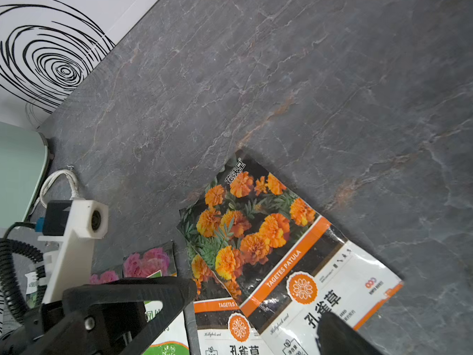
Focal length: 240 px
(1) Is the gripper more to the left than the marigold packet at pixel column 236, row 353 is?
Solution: Yes
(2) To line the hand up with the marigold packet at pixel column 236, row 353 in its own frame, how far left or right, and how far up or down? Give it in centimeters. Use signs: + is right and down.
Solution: 3.3, 15.5
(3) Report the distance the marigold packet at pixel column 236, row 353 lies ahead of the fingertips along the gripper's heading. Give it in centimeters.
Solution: 8.1
